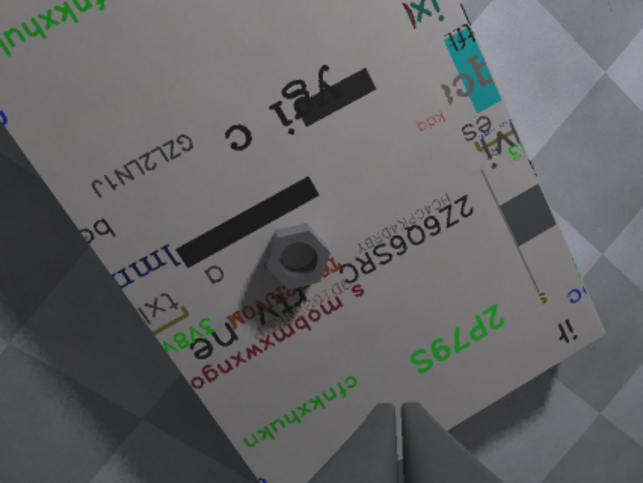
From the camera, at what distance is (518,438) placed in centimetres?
29.5

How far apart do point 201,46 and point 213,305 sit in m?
0.090

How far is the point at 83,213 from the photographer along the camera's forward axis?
21.6cm

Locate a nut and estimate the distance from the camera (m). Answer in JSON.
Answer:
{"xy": [301, 273], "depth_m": 0.224}

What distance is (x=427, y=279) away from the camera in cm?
23.8

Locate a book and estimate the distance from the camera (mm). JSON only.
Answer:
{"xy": [270, 116], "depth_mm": 213}

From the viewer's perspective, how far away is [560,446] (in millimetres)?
299

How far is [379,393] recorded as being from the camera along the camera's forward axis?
0.817ft

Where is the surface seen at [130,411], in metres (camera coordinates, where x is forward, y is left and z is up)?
(0.267, 0.075, -0.067)

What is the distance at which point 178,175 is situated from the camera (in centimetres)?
21.6

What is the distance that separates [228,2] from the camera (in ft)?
0.660

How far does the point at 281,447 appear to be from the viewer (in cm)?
25.1

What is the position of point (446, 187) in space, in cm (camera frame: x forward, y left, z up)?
(22.8, -4.6, 2.0)
